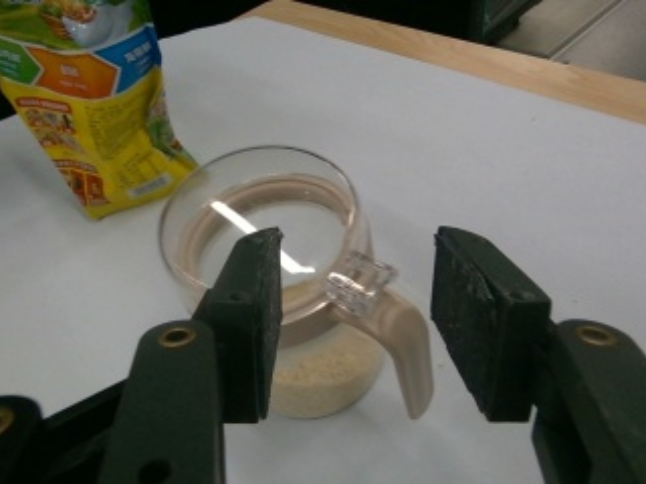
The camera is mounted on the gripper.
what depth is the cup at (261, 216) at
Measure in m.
0.195 metres
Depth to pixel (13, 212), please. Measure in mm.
378 millimetres
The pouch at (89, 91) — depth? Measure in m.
0.270 metres
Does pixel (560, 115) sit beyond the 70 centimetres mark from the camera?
no
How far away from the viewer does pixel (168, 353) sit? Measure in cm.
6.7 centimetres
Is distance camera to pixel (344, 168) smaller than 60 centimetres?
yes
